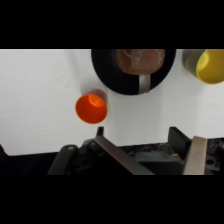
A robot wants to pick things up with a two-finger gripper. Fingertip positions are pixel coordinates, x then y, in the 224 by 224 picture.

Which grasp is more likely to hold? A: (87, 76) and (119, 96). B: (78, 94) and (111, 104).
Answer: B

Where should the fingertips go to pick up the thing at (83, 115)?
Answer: [[78, 96], [108, 114]]

